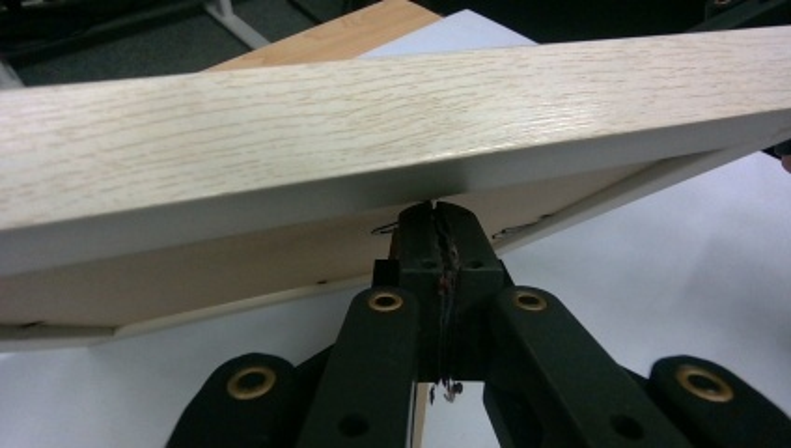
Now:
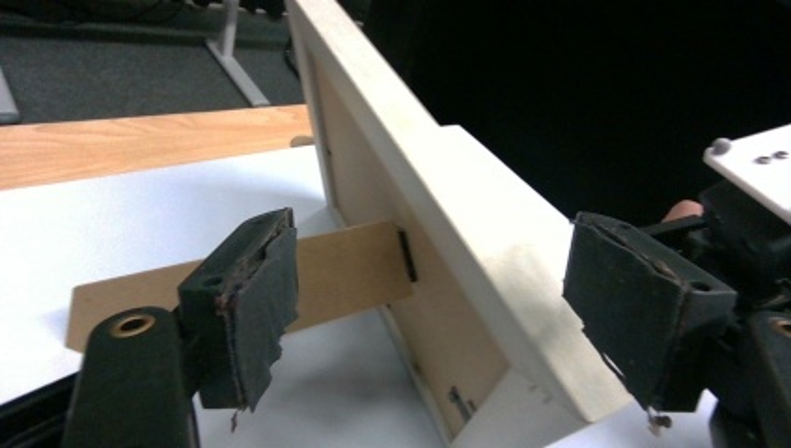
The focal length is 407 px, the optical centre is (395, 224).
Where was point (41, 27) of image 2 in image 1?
[56, 45]
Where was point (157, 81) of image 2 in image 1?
[171, 64]
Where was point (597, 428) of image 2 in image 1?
hidden
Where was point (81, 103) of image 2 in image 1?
hidden
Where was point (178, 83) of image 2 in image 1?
[190, 60]
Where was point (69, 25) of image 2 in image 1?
[78, 34]
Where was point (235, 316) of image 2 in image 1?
on the gripper
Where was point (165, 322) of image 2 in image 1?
on the gripper
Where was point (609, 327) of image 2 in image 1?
on the gripper
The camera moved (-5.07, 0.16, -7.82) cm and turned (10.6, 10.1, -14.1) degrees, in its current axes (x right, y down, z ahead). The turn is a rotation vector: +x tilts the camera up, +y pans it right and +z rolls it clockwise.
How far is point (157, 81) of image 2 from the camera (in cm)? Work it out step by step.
Same point in image 1: (171, 64)
Lens distortion: small
Without the rotation = (171, 64) rotated by (-10.6, -10.1, 14.1) degrees = (128, 74)
Shift in x = 128 - 157 = -29 px
Pixels from centre = 128 - 395 = -267 px
Depth = (focal length * move right - pixels from centre * move ahead) / shift = (407 * (-5.07) - (-267) * (-7.82)) / (-29) = (-2063.49 - 2087.94) / (-29) = -4151.43 / (-29) = 143.2 cm
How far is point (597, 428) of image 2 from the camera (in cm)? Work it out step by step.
Same point in image 1: hidden, so can't triangulate
Estimated depth: about 32.1 cm
